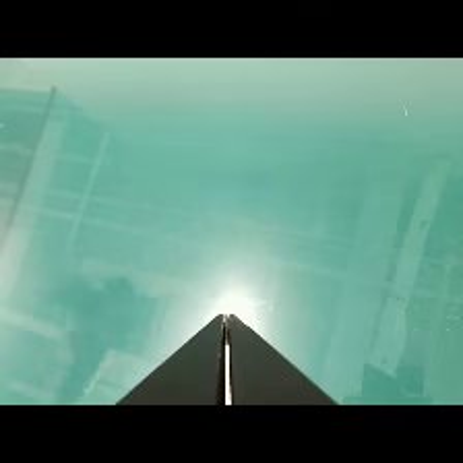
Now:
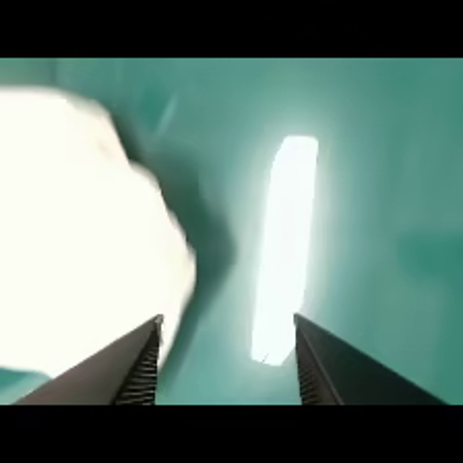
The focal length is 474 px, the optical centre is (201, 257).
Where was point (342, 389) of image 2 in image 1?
on the gripper
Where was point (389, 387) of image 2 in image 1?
on the gripper
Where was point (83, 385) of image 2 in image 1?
on the gripper
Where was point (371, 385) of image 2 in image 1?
on the gripper
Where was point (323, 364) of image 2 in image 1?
on the gripper
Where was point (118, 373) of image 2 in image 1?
on the gripper
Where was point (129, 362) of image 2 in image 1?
on the gripper
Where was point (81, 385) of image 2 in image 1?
on the gripper
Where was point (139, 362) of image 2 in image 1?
on the gripper
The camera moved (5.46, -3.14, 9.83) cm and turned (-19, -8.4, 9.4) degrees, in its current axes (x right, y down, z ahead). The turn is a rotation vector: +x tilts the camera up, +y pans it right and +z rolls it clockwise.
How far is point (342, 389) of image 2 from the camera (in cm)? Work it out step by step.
Same point in image 1: it moves with the camera, so can't triangulate
Estimated depth ≈ 11.6 cm
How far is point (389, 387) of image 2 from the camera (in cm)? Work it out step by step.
Same point in image 1: it moves with the camera, so can't triangulate
Estimated depth ≈ 11.5 cm
